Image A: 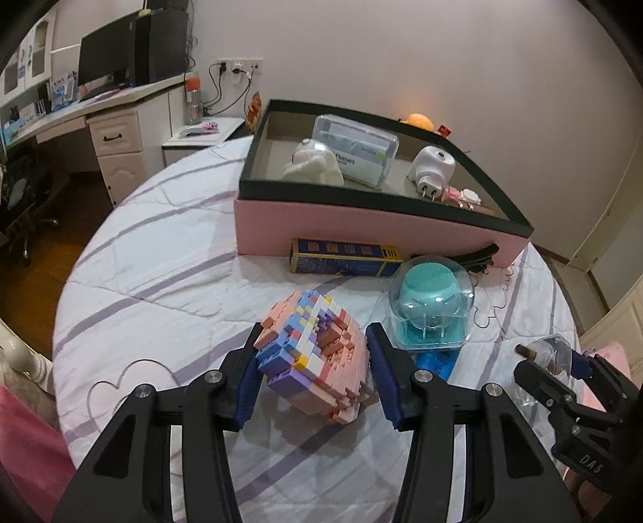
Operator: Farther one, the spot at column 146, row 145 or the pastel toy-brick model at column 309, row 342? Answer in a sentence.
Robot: Ranking the spot at column 146, row 145 and the pastel toy-brick model at column 309, row 342 by depth, the farther comes out as the spot at column 146, row 145.
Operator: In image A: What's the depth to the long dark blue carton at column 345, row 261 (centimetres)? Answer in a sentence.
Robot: In camera coordinates, the long dark blue carton at column 345, row 261 has a depth of 16.6 centimeters.
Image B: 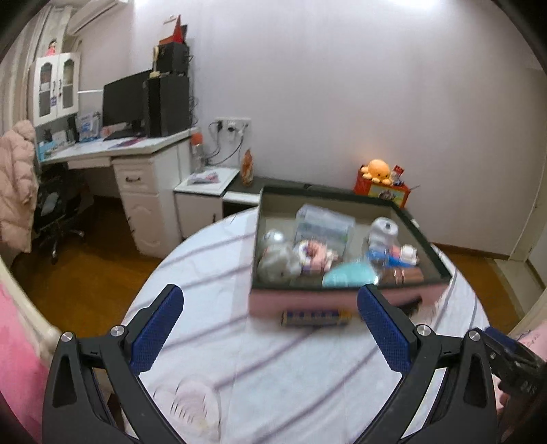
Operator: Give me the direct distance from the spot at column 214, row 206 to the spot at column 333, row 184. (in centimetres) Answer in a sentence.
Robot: The distance separating the spot at column 214, row 206 and the spot at column 333, row 184 is roughly 80.5 centimeters.
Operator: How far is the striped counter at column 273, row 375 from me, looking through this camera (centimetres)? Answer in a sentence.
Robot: The depth of the striped counter at column 273, row 375 is 16.7 centimeters.
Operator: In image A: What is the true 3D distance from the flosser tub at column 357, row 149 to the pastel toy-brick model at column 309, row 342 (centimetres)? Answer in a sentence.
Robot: The straight-line distance between the flosser tub at column 357, row 149 and the pastel toy-brick model at column 309, row 342 is 21.5 centimeters.
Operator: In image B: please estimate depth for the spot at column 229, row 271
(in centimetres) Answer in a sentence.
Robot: By my estimate, the spot at column 229, row 271 is 28.3 centimeters from the camera.
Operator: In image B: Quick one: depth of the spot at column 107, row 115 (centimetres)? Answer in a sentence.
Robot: The distance between the lens and the spot at column 107, row 115 is 108.4 centimeters.
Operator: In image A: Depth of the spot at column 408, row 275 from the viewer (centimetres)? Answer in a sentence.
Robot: Along the camera's viewing axis, the spot at column 408, row 275 is 15.0 centimeters out.
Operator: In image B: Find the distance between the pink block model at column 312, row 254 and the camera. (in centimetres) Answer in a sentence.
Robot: The range from the camera to the pink block model at column 312, row 254 is 28.2 centimeters.
